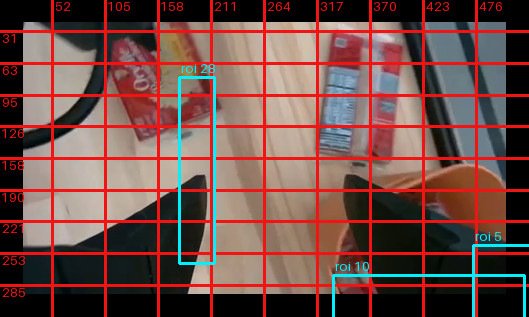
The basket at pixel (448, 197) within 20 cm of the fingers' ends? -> no
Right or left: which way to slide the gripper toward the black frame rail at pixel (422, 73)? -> right
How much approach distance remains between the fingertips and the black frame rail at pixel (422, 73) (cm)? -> 30 cm
